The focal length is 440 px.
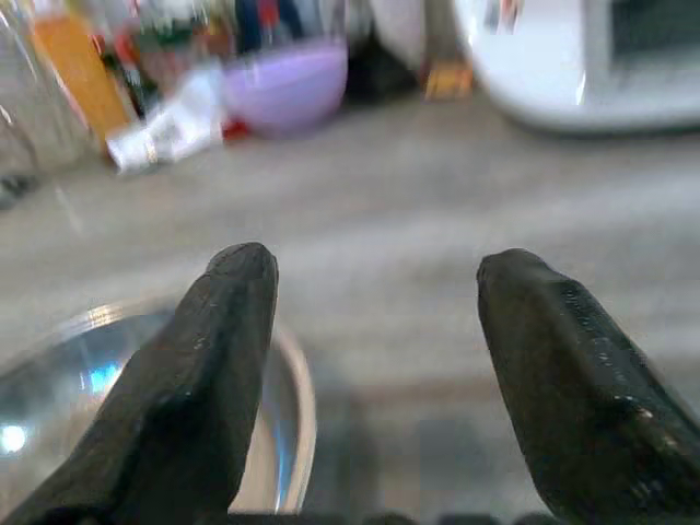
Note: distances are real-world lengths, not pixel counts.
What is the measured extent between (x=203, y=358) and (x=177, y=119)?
498 mm

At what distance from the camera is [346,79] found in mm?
443

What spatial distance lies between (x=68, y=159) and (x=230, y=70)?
239 millimetres

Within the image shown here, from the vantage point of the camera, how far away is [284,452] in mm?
149

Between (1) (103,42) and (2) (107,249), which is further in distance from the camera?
(1) (103,42)

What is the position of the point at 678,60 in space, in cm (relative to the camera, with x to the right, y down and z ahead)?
(19.0, -11.4, 26.1)

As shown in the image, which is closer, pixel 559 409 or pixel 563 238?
pixel 559 409

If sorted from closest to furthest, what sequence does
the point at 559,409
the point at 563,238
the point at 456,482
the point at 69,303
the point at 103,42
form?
1. the point at 559,409
2. the point at 456,482
3. the point at 563,238
4. the point at 69,303
5. the point at 103,42

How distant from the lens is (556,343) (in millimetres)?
67

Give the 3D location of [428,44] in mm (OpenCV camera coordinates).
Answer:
(84, -238, 498)

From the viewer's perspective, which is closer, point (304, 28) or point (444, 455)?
point (444, 455)

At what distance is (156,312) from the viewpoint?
188mm

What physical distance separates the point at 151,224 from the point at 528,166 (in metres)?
0.279

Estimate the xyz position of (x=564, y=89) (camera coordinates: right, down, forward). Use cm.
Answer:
(13.4, -10.6, 28.1)

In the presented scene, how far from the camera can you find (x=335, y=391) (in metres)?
0.170

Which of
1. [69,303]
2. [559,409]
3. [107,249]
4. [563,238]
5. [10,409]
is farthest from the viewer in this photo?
[107,249]

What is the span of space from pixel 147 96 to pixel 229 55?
107 millimetres

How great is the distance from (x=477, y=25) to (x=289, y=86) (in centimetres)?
17.8

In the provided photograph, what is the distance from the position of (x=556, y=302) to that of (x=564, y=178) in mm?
224

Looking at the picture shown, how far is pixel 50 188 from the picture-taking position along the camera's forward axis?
1.582 feet

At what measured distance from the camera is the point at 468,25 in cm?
30.7

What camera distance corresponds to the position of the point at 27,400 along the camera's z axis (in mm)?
168

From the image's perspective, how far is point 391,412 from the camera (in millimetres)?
157
